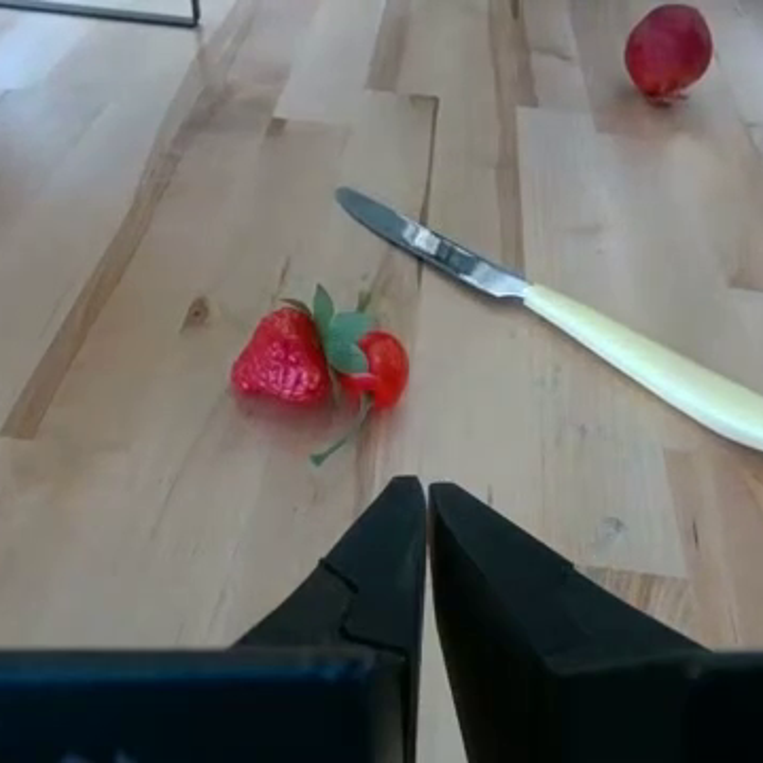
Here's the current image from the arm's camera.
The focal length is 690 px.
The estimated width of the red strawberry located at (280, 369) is 29 mm.
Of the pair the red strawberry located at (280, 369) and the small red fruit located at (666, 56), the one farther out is the small red fruit.
